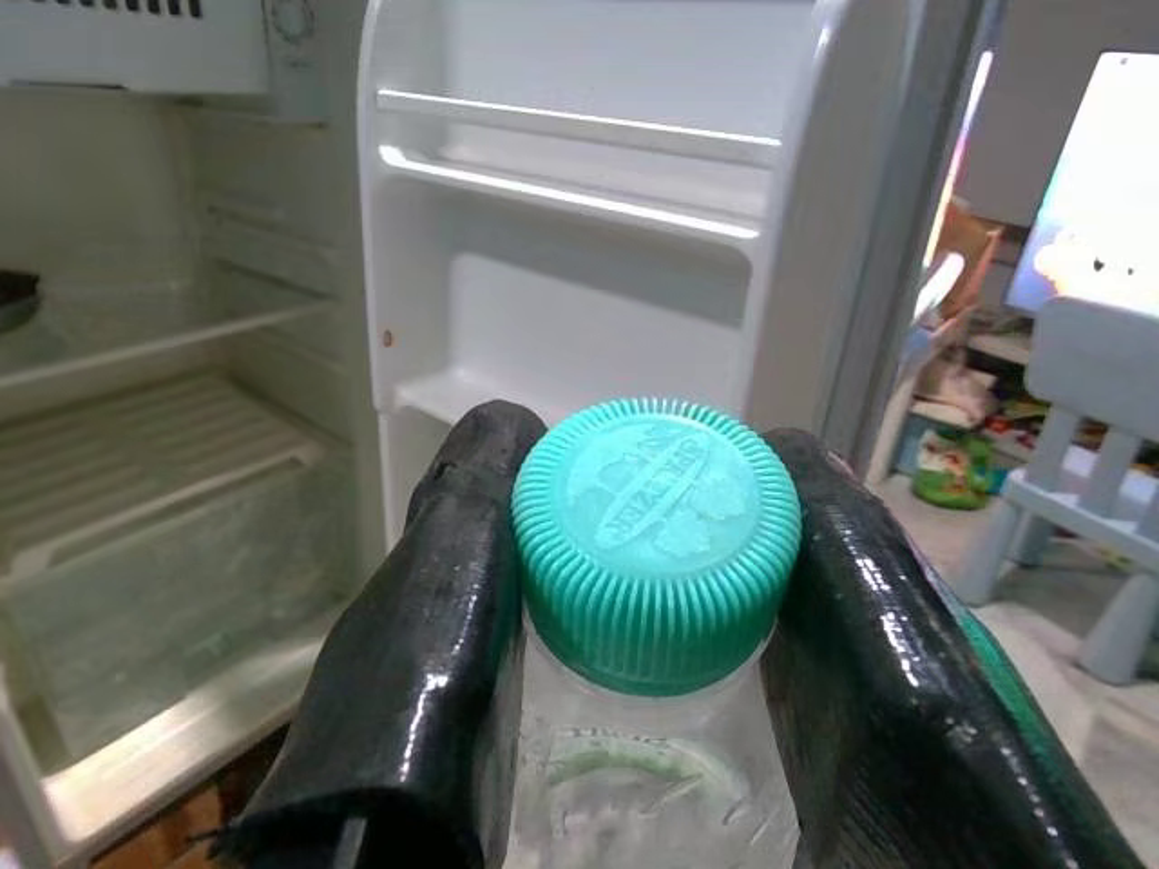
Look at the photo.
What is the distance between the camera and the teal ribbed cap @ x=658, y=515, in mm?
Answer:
74 mm, roughly.
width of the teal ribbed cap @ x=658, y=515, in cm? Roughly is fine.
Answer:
Looks like 3 cm.
